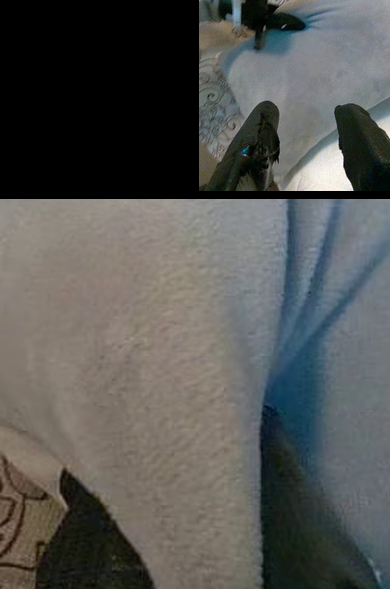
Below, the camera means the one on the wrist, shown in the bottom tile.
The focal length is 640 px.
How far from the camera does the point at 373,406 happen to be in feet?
0.328

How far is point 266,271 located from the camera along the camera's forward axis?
7.6 centimetres

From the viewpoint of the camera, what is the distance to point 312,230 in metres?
0.099

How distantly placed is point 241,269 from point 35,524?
0.056 meters

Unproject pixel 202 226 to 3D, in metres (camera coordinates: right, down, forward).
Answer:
(0.001, -0.019, 0.072)

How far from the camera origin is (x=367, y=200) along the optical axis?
0.346 feet

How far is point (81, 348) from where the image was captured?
6.9 cm

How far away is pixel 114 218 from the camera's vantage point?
0.242 feet

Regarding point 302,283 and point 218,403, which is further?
point 302,283

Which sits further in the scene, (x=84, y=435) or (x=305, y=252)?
(x=305, y=252)

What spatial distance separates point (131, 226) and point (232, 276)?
0.043 ft

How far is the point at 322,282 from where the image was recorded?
0.103 metres

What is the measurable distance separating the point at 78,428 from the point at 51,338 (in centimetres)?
1.2

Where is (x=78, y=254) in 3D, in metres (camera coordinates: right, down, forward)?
(-0.014, -0.017, 0.074)

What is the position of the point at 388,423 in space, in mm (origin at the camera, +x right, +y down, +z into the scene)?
(29, 4, 99)

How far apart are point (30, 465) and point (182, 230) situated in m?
0.048

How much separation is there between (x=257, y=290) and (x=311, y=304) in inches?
1.23

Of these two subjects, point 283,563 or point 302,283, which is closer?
point 283,563

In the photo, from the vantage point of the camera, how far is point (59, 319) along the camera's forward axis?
0.072m

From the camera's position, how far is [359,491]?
95 millimetres
